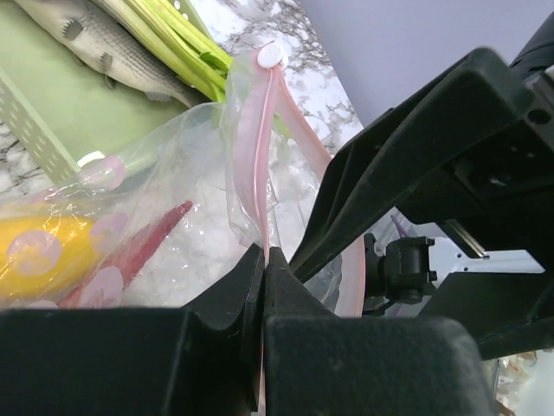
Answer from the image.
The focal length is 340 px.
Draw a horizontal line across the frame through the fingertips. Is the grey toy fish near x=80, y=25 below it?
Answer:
No.
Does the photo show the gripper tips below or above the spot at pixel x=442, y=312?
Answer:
Above.
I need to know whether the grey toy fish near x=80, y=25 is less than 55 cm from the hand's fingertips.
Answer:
Yes.
